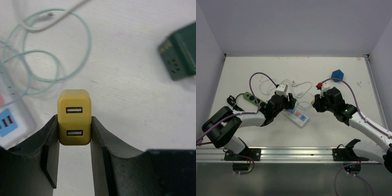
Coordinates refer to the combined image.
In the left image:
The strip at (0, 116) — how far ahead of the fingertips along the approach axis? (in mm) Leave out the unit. 58
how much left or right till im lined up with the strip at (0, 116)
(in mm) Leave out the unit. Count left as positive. 118
